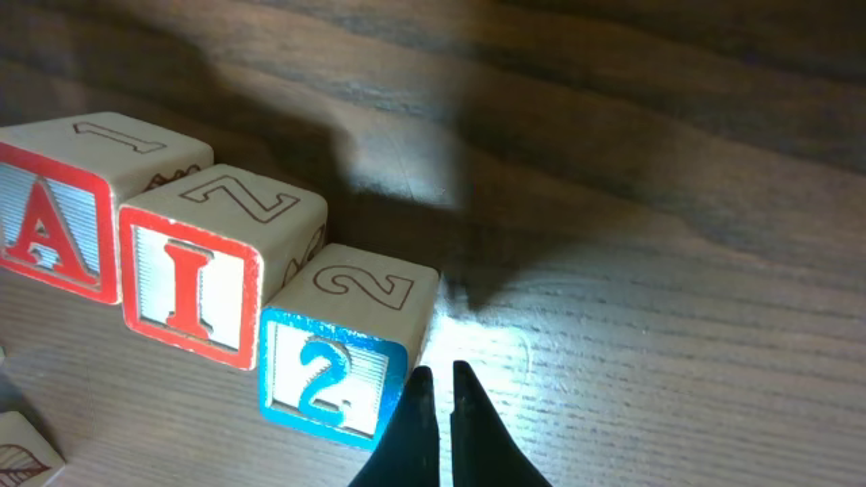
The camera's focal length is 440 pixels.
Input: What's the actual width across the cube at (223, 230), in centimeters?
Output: Approximately 3.1cm.
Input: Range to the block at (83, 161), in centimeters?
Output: Approximately 8.1cm.
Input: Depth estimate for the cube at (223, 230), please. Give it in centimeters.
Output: Approximately 7.9cm.
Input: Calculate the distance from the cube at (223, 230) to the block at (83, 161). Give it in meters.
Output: Approximately 0.030m.
